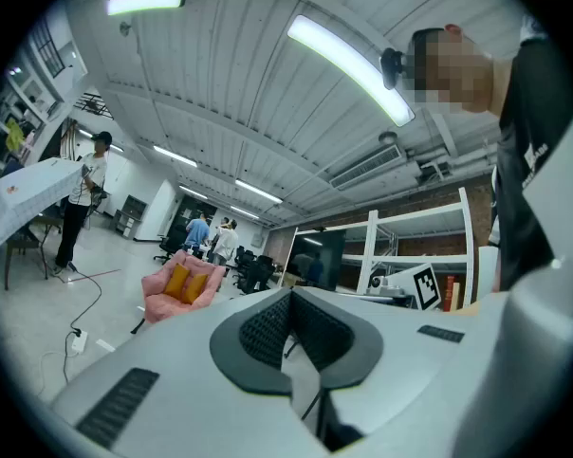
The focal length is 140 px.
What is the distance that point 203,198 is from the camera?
4.922 m

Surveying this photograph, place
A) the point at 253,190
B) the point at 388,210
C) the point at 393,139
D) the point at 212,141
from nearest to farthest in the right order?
the point at 393,139, the point at 388,210, the point at 212,141, the point at 253,190

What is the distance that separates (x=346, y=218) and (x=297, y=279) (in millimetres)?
1600

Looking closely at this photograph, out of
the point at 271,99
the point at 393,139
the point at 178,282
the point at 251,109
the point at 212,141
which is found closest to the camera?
the point at 393,139

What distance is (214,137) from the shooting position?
2.332 meters

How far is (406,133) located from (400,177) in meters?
0.591

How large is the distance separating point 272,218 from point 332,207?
2.410 metres

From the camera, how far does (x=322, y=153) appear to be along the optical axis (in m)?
2.048

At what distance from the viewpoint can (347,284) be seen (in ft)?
7.209

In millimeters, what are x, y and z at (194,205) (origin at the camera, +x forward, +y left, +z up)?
(4900, 3488, 868)

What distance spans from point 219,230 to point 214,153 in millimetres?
1777

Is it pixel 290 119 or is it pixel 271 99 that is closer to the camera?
pixel 271 99

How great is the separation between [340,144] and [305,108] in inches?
27.67

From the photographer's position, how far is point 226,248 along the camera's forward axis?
293.3 cm

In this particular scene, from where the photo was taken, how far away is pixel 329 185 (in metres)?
2.408

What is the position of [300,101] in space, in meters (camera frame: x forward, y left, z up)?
(1.339, -0.156, 1.510)

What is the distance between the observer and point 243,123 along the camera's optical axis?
6.163ft

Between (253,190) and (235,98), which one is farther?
(253,190)

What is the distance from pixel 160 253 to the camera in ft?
11.126

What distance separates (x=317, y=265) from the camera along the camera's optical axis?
6.115 feet

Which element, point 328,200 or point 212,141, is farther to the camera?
point 328,200

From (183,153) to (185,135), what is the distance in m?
0.899

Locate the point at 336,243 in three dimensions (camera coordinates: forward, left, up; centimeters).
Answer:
(168.9, -60.6, -17.7)
